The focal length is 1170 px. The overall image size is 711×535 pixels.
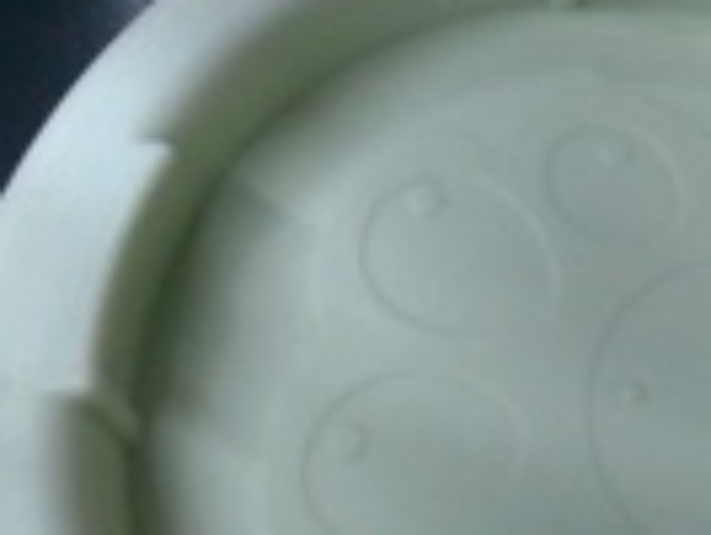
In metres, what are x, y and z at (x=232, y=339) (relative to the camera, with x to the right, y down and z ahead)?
(-0.008, 0.005, 0.079)

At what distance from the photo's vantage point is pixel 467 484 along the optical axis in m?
0.07

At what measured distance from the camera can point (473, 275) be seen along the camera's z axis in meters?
0.08

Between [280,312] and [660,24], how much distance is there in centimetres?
3.5

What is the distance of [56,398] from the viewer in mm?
72

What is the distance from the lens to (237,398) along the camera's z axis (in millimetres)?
78

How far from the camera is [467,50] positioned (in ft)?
0.28

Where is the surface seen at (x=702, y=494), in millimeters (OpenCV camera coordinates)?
(22, 14, 73)

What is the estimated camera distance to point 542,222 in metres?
0.08

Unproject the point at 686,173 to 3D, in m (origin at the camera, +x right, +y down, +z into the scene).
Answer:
(0.023, -0.007, 0.080)

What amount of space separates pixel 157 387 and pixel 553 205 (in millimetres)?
29

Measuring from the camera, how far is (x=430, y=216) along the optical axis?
0.08 metres

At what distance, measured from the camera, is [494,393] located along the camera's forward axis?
3.00 inches

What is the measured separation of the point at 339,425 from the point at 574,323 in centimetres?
1.7

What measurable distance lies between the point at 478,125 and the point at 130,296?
2.6cm

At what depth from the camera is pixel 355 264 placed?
80mm
